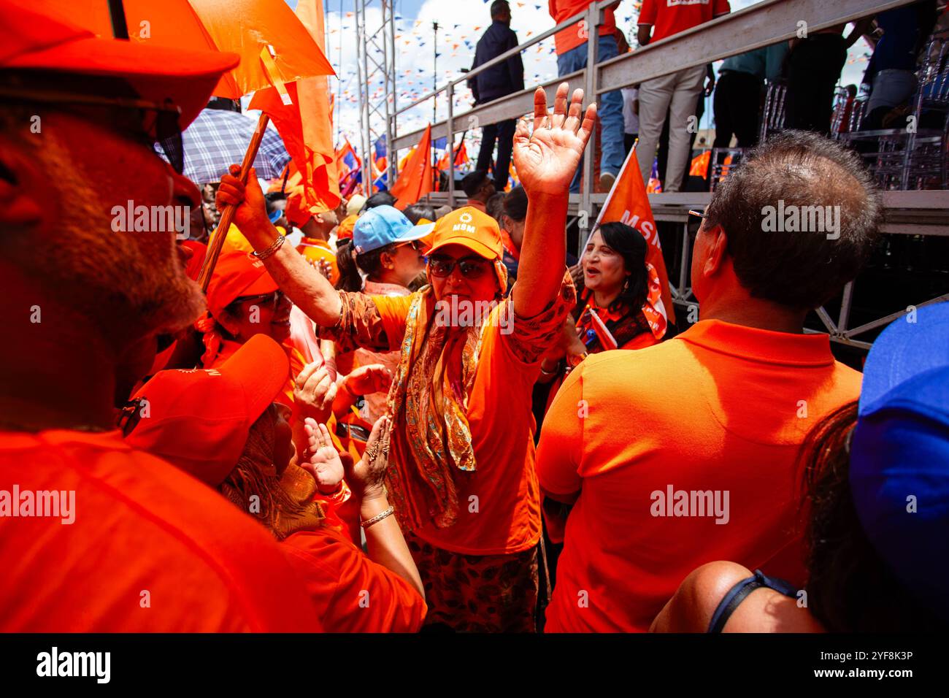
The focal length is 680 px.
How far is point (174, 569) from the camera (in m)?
0.643
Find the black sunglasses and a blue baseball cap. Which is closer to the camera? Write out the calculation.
Black sunglasses: at (462, 264), depth ≈ 165.6 cm
Blue baseball cap: at (385, 229), depth ≈ 239.7 cm
Compare the depths: 165.6 < 239.7
Closer to the camera: black sunglasses
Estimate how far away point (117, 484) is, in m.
0.656
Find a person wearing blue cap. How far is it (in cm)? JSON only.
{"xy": [382, 277], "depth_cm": 248.6}
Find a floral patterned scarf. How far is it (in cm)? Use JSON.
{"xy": [432, 412], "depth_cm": 159.4}
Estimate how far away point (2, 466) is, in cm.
63.9
